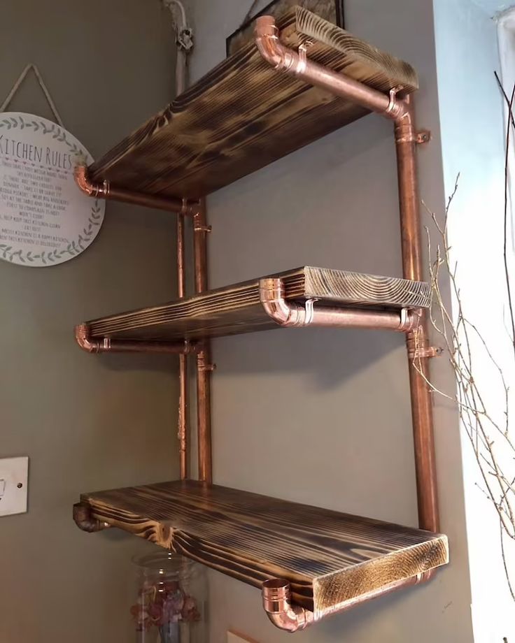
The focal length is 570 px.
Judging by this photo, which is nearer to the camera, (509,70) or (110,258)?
(509,70)

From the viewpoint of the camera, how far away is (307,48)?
0.65 meters

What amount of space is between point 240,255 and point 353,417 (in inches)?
16.0

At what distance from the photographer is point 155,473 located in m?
1.18

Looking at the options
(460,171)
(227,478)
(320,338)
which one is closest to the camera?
(460,171)

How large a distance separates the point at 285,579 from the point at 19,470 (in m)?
0.61

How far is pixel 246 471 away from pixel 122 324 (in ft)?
1.19

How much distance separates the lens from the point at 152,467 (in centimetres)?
118

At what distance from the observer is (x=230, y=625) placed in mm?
1065

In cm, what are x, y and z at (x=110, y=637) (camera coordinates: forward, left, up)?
(109, 28, -60)

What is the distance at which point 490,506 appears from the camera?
74 centimetres

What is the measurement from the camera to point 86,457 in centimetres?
110

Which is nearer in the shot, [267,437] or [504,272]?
[504,272]

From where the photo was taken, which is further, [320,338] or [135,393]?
[135,393]

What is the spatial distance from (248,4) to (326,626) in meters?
1.11

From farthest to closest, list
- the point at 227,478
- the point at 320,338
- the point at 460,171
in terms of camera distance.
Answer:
1. the point at 227,478
2. the point at 320,338
3. the point at 460,171

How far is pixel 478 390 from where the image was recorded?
2.46 feet

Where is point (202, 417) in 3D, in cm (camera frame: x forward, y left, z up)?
(115, 11, -19)

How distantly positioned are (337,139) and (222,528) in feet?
2.00

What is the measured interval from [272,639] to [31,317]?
28.2 inches

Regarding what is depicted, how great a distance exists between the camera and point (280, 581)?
596 mm

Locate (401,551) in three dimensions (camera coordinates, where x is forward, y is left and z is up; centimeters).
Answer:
(66, -17, -27)

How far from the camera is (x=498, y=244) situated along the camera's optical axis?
82 centimetres
